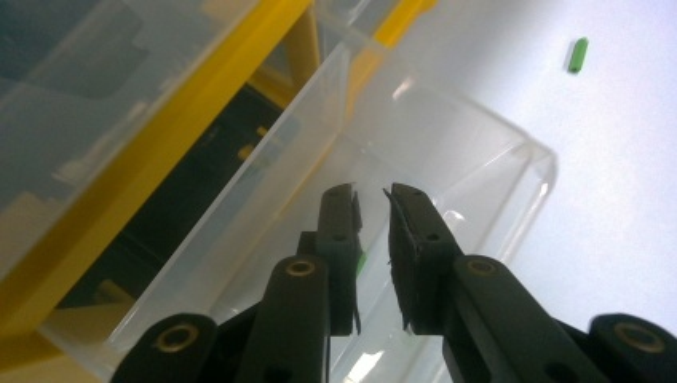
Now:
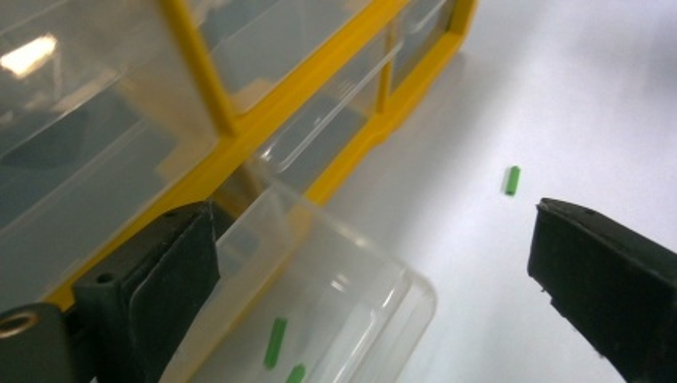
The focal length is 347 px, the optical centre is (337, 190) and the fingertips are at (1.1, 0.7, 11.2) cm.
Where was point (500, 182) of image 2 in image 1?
[563, 58]
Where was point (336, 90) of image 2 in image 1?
out of view
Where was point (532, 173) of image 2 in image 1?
[600, 46]
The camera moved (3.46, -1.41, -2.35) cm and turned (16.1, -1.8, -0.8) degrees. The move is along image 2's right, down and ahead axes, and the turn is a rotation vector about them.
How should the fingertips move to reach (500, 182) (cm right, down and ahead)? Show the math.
Match in image 1: (563, 58)
Lens distortion: small
With the camera's turn undone = (563, 58) rotated by (-16.1, 1.8, 0.8) degrees = (565, 163)
Parallax in x = 565 − 500 = 65 px
Pixels from centre = 565 − 337 = 228 px
Depth = (focal length × move right − pixels from centre × move ahead) ÷ parallax = (347 × 3.46 − 228 × (-2.35)) ÷ 65 = (1200.62 − (-535.8)) ÷ 65 = 1736.42 ÷ 65 = 26.7 cm
Right of the camera = (x − centre x) × depth ÷ focal length = (500 − 337) × 26.7 ÷ 347 = 12.5 cm
Down from the camera = (y − centre y) × depth ÷ focal length = (182 − 190) × 26.7 ÷ 347 = -0.6 cm
From the fingertips = (right, down, depth) − fingertips = (12.5, -0.6, 26.7) − (1.1, 0.7, 11.2) = (11.4, -1.3, 15.5) cm
If I closed now, would that point be between the fingertips? no
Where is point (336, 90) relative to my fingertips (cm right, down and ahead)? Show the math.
Match in image 1: out of view, so can't triangulate
Estimated depth ≈ 17.1 cm
Right of the camera = (x − centre x) × depth ÷ focal length = (336 − 337) × 17.1 ÷ 347 = 0.0 cm
Down from the camera = (y − centre y) × depth ÷ focal length = (90 − 190) × 17.1 ÷ 347 = -4.9 cm
From the fingertips = (right, down, depth) − fingertips = (0.0, -4.9, 17.1) − (1.1, 0.7, 11.2) = (-1.1, -5.6, 5.9) cm
If I closed now, would that point be between the fingertips? no
